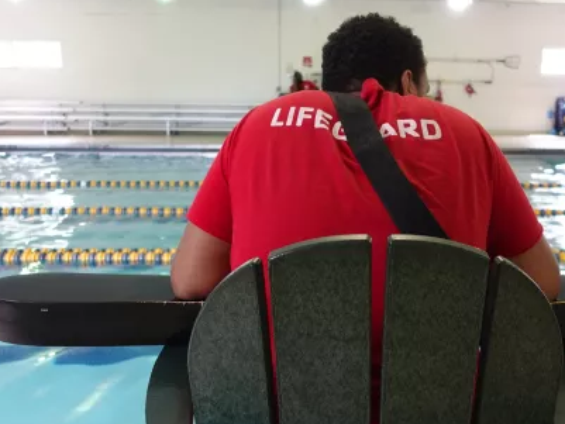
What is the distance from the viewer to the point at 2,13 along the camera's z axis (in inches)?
590

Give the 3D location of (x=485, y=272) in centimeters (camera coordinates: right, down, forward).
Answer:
(28, 8, 94)

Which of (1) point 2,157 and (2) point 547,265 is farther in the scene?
(1) point 2,157

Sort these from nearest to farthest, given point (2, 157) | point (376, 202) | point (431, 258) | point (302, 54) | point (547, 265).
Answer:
1. point (431, 258)
2. point (376, 202)
3. point (547, 265)
4. point (2, 157)
5. point (302, 54)

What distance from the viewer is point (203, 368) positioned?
106 centimetres

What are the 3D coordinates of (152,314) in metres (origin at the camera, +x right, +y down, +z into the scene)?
(-0.25, 0.20, 1.40)

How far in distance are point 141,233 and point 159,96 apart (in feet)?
30.0

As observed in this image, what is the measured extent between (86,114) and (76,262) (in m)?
10.1

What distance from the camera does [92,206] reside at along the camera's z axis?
304 inches

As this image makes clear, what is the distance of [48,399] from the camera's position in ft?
11.3

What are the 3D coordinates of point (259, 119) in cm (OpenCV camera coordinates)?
(-4, -17, 128)

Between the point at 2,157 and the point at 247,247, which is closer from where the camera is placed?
the point at 247,247

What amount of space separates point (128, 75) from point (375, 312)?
48.9 ft

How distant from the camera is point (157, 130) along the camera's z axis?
49.8ft

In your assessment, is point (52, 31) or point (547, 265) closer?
point (547, 265)

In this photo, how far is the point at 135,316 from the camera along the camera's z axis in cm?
140

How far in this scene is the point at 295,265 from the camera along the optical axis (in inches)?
36.9

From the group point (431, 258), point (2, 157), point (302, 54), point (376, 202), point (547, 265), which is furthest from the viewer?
point (302, 54)

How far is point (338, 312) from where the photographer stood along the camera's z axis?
0.97 metres

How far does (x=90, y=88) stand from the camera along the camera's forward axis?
15.3m

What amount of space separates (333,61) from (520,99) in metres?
15.0

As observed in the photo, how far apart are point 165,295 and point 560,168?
10427 millimetres

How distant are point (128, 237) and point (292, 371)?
5742 millimetres
